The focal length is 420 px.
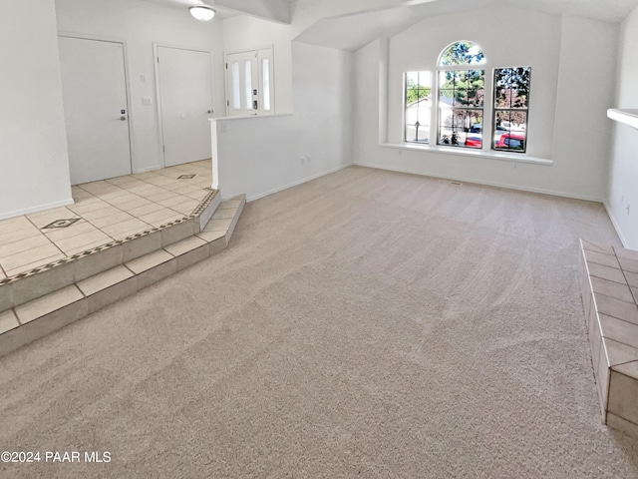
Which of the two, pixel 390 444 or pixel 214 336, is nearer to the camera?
pixel 390 444

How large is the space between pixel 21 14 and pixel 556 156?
6733mm

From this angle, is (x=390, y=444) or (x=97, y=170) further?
(x=97, y=170)

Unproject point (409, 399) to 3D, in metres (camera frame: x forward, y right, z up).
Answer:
(2.11, 0.46, -0.81)

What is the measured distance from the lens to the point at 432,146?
780 cm

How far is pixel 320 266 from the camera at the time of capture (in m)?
3.75

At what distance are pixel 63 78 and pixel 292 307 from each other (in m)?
4.70

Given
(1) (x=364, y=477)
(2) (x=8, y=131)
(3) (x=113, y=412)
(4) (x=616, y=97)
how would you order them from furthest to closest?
(4) (x=616, y=97), (2) (x=8, y=131), (3) (x=113, y=412), (1) (x=364, y=477)

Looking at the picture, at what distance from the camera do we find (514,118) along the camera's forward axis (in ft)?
22.2

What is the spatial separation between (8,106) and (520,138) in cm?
687

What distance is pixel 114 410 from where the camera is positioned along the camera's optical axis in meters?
2.05

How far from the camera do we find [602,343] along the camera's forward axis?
2119mm

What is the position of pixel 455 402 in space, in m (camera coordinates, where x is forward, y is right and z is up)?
(2.09, 0.68, -0.82)

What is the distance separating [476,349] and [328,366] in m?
0.91

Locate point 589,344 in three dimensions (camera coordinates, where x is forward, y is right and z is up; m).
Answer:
(2.53, 1.64, -0.64)

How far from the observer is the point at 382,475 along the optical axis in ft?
5.52

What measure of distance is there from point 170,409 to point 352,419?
0.89 metres

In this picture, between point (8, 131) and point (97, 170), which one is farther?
point (97, 170)

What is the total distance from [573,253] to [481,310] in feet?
5.46

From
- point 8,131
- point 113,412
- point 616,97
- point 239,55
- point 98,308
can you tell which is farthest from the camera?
point 239,55

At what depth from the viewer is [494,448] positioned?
71.2 inches

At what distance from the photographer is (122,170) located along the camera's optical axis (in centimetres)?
626

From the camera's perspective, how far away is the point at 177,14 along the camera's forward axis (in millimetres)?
6625
